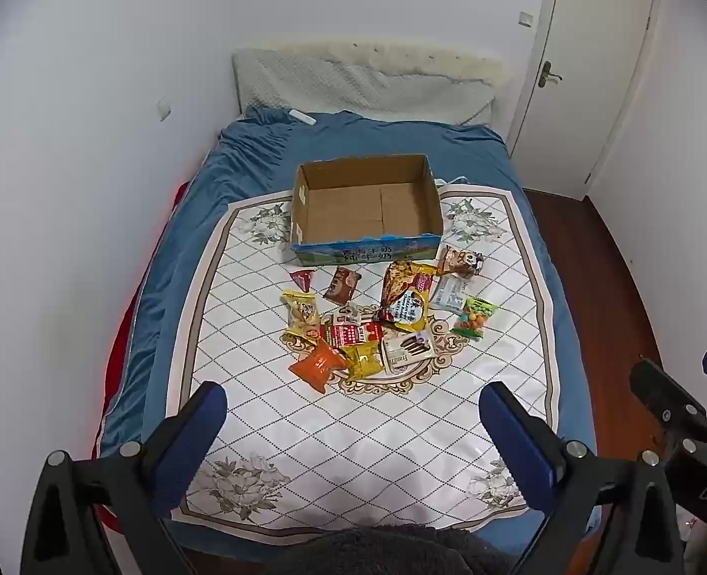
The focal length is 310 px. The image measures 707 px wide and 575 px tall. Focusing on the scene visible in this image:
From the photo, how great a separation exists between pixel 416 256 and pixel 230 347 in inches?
17.41

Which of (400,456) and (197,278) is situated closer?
(400,456)

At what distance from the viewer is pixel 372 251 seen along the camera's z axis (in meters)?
0.66

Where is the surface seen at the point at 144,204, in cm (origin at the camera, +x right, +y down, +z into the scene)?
(-70.9, -28.4, 84.6)

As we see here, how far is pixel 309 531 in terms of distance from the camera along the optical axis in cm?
38.9

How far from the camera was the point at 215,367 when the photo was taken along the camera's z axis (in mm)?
537

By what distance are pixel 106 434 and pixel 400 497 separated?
79.2 centimetres

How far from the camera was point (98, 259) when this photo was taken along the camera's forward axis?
647mm

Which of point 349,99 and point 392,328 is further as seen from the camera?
point 349,99

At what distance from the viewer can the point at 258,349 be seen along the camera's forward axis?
56.8cm

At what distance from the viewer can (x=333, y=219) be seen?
0.74 metres

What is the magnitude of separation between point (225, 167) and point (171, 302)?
76.6cm

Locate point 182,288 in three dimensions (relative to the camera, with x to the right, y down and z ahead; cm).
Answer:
(-39.4, 0.2, 63.6)

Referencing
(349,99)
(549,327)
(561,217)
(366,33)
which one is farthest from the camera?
(561,217)

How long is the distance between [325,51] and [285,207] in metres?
1.10

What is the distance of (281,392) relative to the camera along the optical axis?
20.74 inches

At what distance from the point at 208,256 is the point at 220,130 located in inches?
39.81

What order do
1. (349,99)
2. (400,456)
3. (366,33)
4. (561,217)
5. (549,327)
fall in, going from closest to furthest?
(400,456) → (549,327) → (366,33) → (349,99) → (561,217)

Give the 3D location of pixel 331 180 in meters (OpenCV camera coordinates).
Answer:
(-0.056, -0.270, 0.750)

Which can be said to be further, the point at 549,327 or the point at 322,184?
the point at 322,184

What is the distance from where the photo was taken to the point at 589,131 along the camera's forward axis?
1.47 m

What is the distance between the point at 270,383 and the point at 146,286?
0.65 metres

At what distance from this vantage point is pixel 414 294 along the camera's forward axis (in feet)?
2.17
